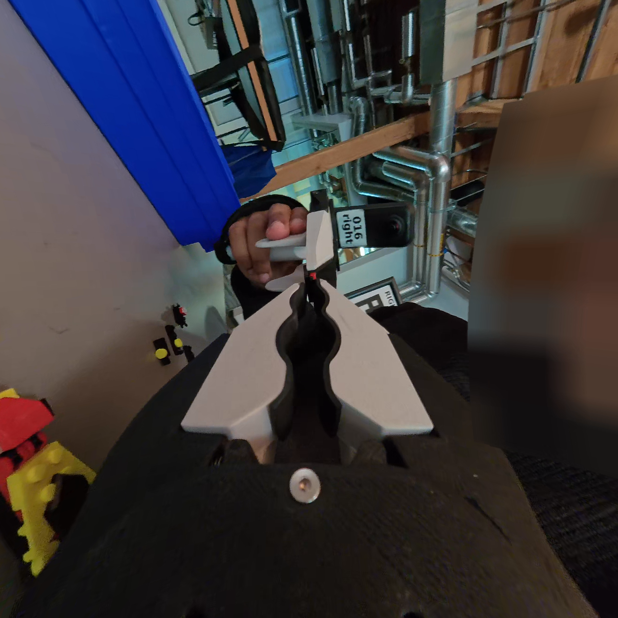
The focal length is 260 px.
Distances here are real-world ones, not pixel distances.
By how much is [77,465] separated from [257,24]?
179.0cm

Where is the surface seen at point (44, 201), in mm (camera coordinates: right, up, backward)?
(-161, 66, -159)

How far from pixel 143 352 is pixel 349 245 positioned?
223 mm

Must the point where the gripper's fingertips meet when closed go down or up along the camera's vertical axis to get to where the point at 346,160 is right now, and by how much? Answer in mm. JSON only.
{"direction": "up", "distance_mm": 1557}

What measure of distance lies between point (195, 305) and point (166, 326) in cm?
9.5

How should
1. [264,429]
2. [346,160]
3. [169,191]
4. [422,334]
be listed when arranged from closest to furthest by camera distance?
1. [264,429]
2. [169,191]
3. [422,334]
4. [346,160]

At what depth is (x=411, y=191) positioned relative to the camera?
128.97 inches

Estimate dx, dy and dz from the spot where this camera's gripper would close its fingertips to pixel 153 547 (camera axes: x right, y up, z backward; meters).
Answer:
(-0.025, -0.054, 0.110)

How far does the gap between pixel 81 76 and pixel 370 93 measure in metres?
4.211

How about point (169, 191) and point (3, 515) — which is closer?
point (3, 515)

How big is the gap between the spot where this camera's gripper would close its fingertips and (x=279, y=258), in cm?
10.4

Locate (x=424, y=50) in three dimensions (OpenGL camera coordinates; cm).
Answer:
(95.5, 213.2, -214.0)

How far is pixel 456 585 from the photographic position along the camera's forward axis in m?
0.039

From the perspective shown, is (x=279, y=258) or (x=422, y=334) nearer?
(x=279, y=258)

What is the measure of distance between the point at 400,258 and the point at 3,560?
143.04 inches

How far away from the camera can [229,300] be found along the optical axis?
328.4 cm

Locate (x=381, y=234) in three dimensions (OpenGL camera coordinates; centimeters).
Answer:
(7.7, 7.9, -27.5)

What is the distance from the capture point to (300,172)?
2.679 meters

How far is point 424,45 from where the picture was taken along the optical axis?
2.120m

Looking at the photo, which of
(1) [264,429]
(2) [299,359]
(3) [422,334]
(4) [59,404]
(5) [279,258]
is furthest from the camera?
(2) [299,359]

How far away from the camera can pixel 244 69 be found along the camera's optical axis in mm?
1284

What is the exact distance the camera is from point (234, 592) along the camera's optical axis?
3.8cm

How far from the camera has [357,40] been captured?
3.528m

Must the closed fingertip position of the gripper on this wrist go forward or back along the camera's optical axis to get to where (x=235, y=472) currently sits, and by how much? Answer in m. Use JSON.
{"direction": "back", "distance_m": 0.101}

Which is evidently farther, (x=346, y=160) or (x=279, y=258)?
(x=346, y=160)

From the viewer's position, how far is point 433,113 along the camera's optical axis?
92.52 inches

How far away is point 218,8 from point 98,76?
1584mm
